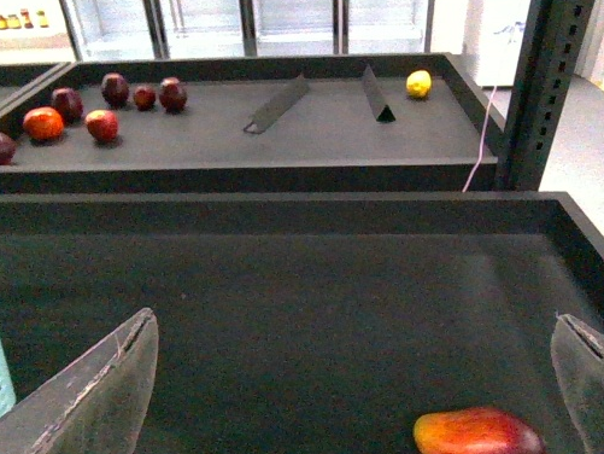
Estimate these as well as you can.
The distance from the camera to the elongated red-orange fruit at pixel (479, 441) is 45.7 cm.
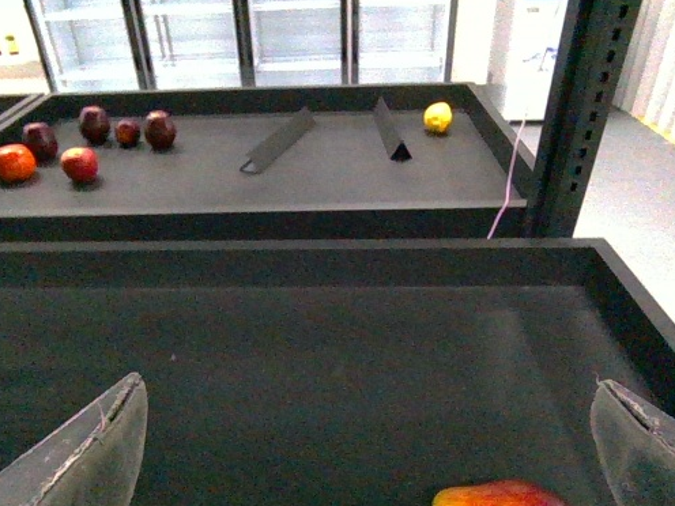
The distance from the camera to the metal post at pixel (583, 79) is 72.1 cm.
